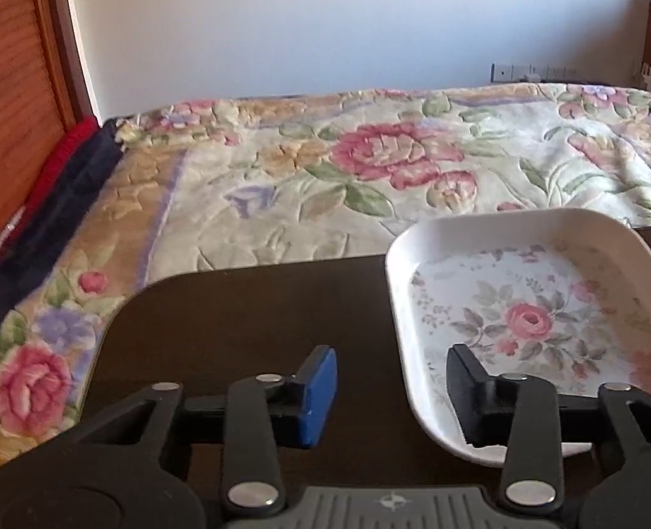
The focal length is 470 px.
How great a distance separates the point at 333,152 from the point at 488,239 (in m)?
0.72

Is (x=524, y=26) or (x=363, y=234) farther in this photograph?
(x=524, y=26)

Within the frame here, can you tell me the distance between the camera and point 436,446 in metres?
0.18

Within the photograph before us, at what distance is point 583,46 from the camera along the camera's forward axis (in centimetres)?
164.1

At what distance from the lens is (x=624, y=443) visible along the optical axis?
65mm

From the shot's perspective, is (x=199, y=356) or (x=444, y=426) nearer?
(x=444, y=426)

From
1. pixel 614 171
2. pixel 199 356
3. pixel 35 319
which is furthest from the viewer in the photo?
pixel 614 171

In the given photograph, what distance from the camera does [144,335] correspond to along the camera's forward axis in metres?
0.24

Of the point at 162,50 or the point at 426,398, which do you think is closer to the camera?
the point at 426,398

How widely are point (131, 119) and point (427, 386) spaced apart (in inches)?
43.80

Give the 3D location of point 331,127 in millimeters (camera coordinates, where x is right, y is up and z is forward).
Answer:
(10, 303, 1023)

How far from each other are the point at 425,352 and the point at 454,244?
6.8 cm

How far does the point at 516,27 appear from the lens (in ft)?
5.33

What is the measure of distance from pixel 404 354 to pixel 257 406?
106mm

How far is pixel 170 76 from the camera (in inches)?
70.29

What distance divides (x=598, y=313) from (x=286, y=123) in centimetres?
94.6

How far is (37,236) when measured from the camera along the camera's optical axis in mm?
682

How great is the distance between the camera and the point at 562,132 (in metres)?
0.93

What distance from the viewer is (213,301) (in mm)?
254

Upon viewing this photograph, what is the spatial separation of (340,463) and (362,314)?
0.264ft

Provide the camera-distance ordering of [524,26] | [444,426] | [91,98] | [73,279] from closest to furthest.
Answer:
1. [444,426]
2. [73,279]
3. [524,26]
4. [91,98]

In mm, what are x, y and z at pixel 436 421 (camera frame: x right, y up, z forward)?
(43, -63, 177)

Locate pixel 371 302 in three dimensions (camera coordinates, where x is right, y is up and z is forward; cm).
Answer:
(2.3, -1.9, 24.0)
